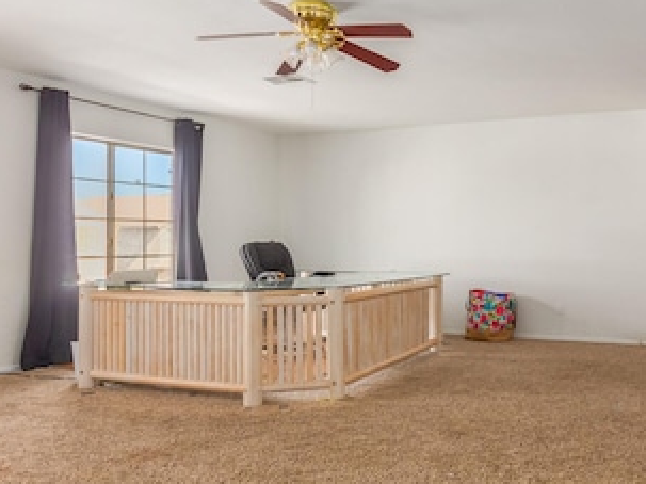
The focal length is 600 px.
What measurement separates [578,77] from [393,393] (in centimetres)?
275

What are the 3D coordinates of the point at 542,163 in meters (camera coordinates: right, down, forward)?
(2.27, -0.82, 5.83)

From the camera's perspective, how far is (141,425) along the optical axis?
3518 mm

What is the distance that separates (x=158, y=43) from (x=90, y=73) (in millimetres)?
1124

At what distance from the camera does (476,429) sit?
303cm

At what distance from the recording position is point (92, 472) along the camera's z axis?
2.83 metres

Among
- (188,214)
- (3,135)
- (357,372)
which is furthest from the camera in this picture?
(188,214)

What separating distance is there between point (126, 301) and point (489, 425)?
2.55 meters

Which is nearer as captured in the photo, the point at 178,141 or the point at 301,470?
the point at 301,470

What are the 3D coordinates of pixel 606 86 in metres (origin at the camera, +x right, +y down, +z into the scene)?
(2.31, -1.28, 4.51)

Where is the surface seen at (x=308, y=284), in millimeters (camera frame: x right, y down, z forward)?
(-58, 266, 3867)

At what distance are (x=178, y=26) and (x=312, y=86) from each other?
1.49 m

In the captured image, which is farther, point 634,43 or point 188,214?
point 188,214

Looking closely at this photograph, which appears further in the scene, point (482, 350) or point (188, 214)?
point (188, 214)

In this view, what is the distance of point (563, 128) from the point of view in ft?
18.7

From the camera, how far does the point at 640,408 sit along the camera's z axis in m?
3.21

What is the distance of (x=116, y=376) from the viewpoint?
4363 mm

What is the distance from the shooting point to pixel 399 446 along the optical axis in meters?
2.86

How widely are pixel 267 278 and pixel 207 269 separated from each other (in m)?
2.59

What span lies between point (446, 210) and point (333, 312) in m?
3.00

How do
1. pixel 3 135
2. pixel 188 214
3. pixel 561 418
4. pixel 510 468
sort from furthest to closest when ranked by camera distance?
pixel 188 214 → pixel 3 135 → pixel 561 418 → pixel 510 468

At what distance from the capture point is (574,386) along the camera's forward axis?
378 centimetres

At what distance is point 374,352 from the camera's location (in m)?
4.30
